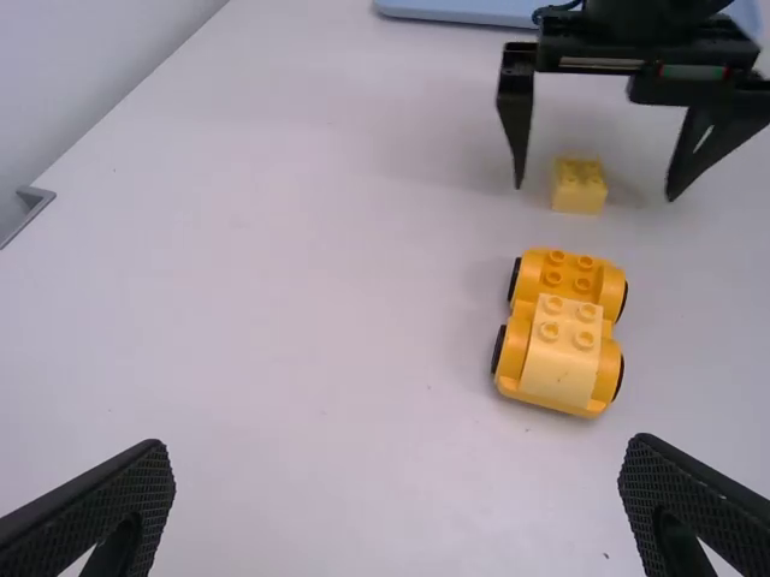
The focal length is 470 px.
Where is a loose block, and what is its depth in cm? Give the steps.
Position in the image: (578, 188)
Opposite edges: (552, 183), (606, 187)
Apparent span = √((606 − 552)² + (187 − 183)²) = 54 px
True span ≈ 3.4 cm
Distance = focal length × true span / apparent span = 470 × 3.4 / 54 = 29.6 cm
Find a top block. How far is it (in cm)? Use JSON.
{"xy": [562, 362], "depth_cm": 21.6}
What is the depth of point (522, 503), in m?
0.217
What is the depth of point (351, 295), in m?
0.290
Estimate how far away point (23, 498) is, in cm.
22.8
